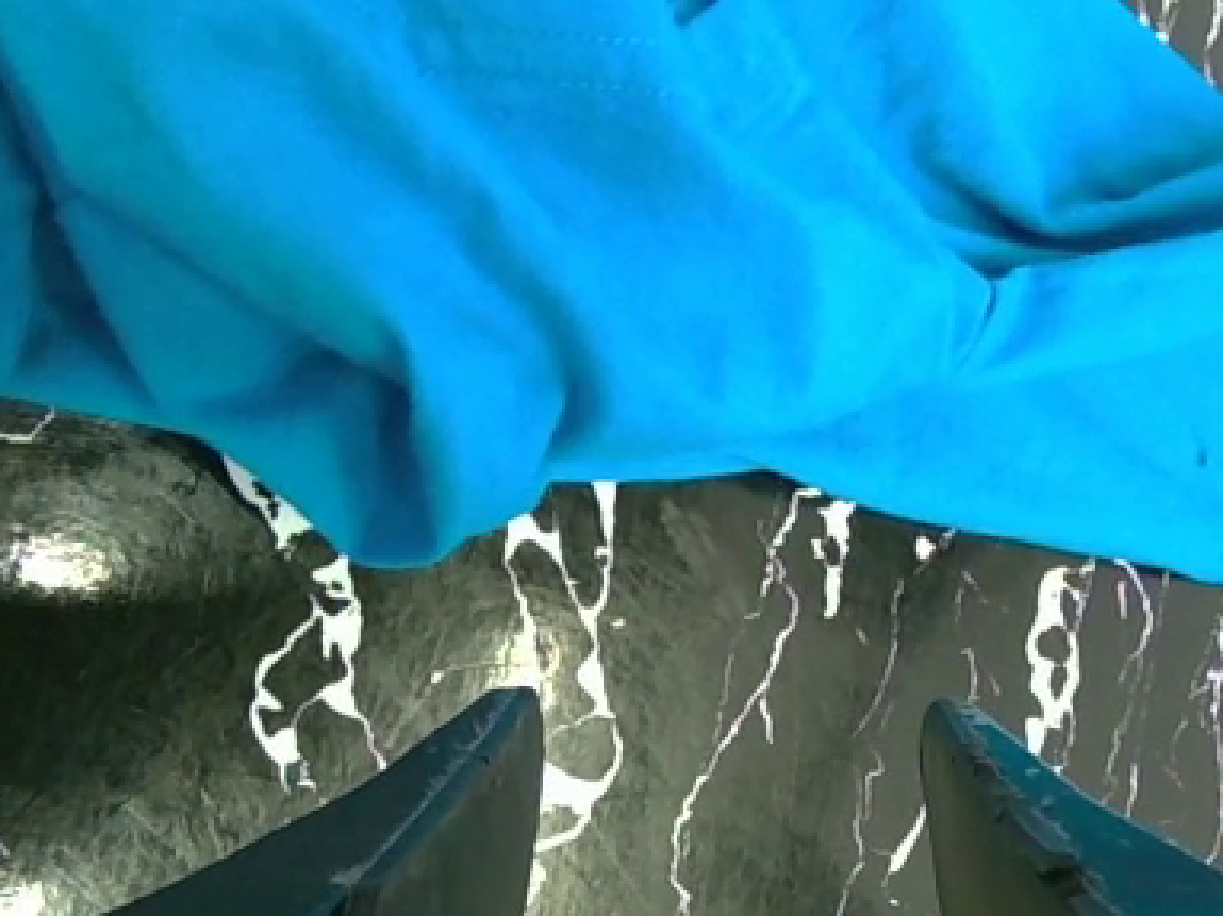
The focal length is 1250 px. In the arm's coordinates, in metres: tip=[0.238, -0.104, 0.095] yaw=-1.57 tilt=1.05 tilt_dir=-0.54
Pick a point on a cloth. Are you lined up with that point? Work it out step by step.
Cloth: pixel (448, 161)
Going straight down, the gripper lands at: (398, 669)
Error right in the picture ≈ -0.015 m (measured parallel to the ground, though from here the point appears right of the landing spot)
Error up in the picture ≈ 0.074 m
Picture right, in the arm's axes = (cos(yaw), sin(yaw)) = (cos(-1.57), sin(-1.57)) = (0.001, -1.000)
Picture up, in the arm's axes = (-sin(yaw), cos(yaw)) = (1.000, 0.001)
Move = error right × picture right + error up × picture up = -0.015 × (0.001, -1.000) + 0.074 × (1.000, 0.001) = (0.074, 0.015) m
Goal = tip + move = (0.238, -0.104) + (0.074, 0.015) = (0.312, -0.089) m
Length of the move = √(0.074² + 0.015²) = 0.076 m
Lined up (within 0.02 m)? 0.076 ≥ 0.02, so no
